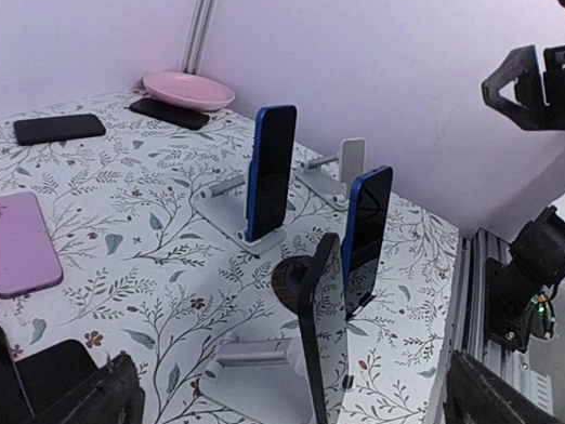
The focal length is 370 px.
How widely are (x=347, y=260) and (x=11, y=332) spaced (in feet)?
0.97

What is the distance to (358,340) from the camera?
35.5 centimetres

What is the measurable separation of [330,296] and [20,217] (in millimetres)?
333

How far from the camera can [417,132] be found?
643 millimetres

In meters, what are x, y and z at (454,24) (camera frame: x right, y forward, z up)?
(0.296, 0.533, 0.322)

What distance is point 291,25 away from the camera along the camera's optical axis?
26.66 inches

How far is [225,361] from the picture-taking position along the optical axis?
266 millimetres

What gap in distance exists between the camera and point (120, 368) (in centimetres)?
8.6

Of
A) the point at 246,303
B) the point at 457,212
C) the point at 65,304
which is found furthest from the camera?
the point at 457,212

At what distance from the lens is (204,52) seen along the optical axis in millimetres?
800

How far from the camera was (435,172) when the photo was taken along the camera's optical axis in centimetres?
65.4

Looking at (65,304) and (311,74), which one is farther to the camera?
(311,74)

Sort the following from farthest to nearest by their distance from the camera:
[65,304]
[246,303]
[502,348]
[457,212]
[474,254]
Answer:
[457,212] > [474,254] > [502,348] > [246,303] > [65,304]

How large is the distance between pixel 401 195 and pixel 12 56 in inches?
29.14

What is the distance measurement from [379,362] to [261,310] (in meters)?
0.13

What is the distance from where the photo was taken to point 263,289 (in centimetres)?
37.8

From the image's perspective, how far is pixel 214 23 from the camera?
75.7 cm

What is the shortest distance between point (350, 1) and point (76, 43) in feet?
1.66

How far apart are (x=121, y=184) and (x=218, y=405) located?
305 millimetres

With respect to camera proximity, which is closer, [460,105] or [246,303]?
[246,303]

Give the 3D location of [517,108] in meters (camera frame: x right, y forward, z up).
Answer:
(0.167, 0.218, 0.072)

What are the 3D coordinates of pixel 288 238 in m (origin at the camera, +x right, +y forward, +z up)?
(0.007, 0.460, -0.033)

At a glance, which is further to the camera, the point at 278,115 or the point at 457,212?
the point at 457,212
